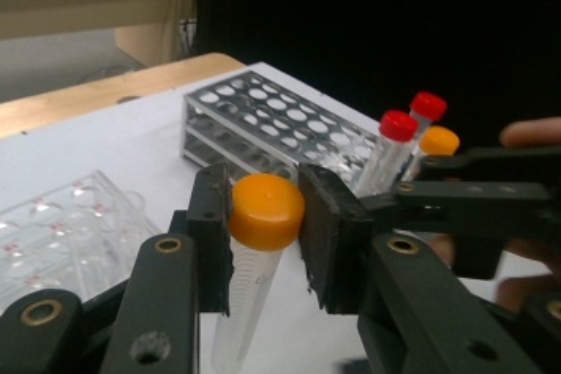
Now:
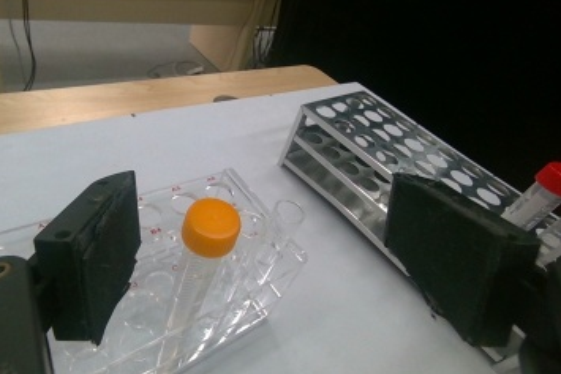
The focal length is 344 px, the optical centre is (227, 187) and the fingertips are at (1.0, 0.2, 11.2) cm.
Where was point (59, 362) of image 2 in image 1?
out of view
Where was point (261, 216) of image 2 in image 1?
[128, 213]
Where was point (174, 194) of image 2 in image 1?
[37, 207]
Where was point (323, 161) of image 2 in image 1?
[215, 146]
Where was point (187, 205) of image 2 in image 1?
[49, 216]
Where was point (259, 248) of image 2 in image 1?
[125, 244]
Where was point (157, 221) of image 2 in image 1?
[14, 237]
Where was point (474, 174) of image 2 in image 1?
[353, 131]
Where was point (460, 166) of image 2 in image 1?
[340, 127]
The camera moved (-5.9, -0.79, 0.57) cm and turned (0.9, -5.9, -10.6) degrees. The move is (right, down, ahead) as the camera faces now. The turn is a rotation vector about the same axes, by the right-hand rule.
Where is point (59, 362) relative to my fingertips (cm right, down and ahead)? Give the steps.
In image 1: out of view, so can't triangulate
Estimated depth ≈ 11.9 cm
Right of the camera = (x - centre x) × depth / focal length = (59 - 227) × 11.9 / 344 = -5.8 cm
Down from the camera = (y - centre y) × depth / focal length = (362 - 187) × 11.9 / 344 = 6.1 cm
From the fingertips = (right, down, depth) - fingertips = (-5.8, 6.1, 11.9) - (1.0, 0.2, 11.2) = (-6.8, 5.9, 0.7) cm
Between the fingers? no
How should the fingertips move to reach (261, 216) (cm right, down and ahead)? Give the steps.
In image 1: (128, 213)
Lens distortion: small
With the camera's turn undone = (128, 213) rotated by (-0.9, 5.9, 10.6) degrees = (162, 203)
Shift in x = 162 - 261 = -99 px
Pixels from centre = 162 - 227 = -65 px
Depth = (focal length × move right - pixels from centre × move ahead) / shift = (344 × (-5.9) - (-65) × 0.57) / (-99) = (-2029.6 - (-37.05)) / (-99) = -1992.55 / (-99) = 20.1 cm
Right of the camera = (x - centre x) × depth / focal length = (261 - 227) × 20.1 / 344 = 2.0 cm
Down from the camera = (y - centre y) × depth / focal length = (216 - 187) × 20.1 / 344 = 1.7 cm
From the fingertips = (right, down, depth) - fingertips = (2.0, 1.7, 20.1) - (1.0, 0.2, 11.2) = (1.0, 1.5, 8.9) cm
Between the fingers? no
